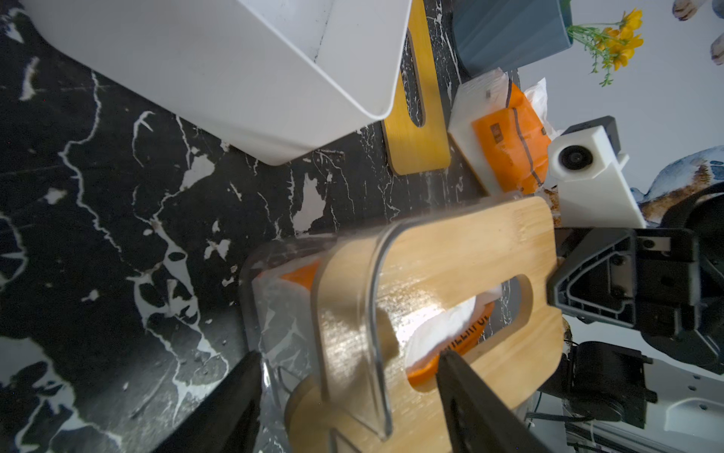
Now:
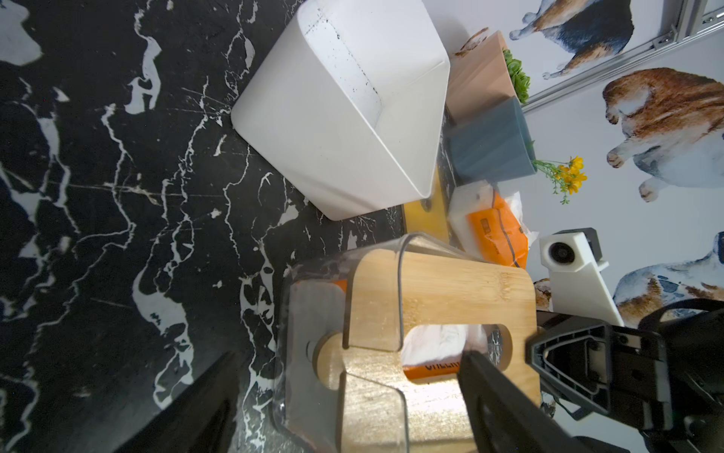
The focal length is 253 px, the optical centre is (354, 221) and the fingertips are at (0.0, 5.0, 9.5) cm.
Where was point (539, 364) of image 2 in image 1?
[562, 301]
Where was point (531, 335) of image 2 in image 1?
[551, 271]
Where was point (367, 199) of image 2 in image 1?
[300, 141]
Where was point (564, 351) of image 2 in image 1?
[586, 276]
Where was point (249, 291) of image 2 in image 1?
[151, 291]
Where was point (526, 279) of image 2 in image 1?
[543, 208]
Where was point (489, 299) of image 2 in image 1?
[503, 250]
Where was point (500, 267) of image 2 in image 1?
[513, 204]
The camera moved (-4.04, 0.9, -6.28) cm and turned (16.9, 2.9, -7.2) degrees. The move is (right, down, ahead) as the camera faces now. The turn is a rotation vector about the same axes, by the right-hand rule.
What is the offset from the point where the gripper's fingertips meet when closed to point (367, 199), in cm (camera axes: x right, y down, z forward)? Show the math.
Same point in image 1: (300, 141)
Lens distortion: small
Corrected for the turn = (300, 141) rotated by (-16.9, -2.9, 7.2) degrees = (295, 211)
Shift in x = 295 - 367 = -72 px
Pixels from centre = 295 - 354 = -59 px
Depth = (focal length * move right - pixels from centre * move ahead) / shift = (253 * (-4.04) - (-59) * (-6.28)) / (-72) = (-1022.12 - 370.52) / (-72) = -1392.64 / (-72) = 19.3 cm
Right of the camera: about 1.0 cm
Down from the camera: about -1.5 cm
From the fingertips = (right, down, depth) - fingertips = (1.0, -1.5, 19.3) - (0.0, 5.0, 9.5) = (1.0, -6.5, 9.8) cm
Is that point where the fingertips would close? no
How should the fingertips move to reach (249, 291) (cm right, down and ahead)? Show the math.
Same point in image 1: (151, 291)
Lens distortion: small
Corrected for the turn = (151, 291) rotated by (-16.9, -2.9, 7.2) degrees = (87, 353)
Shift in x = 87 - 249 = -162 px
Pixels from centre = 87 - 354 = -267 px
Depth = (focal length * move right - pixels from centre * move ahead) / shift = (253 * (-4.04) - (-267) * (-6.28)) / (-162) = (-1022.12 - 1676.76) / (-162) = -2698.88 / (-162) = 16.7 cm
Right of the camera: about -6.9 cm
Down from the camera: about 4.4 cm
From the fingertips = (right, down, depth) - fingertips = (-6.9, 4.4, 16.7) - (0.0, 5.0, 9.5) = (-6.9, -0.6, 7.2) cm
Is that point where the fingertips would close? no
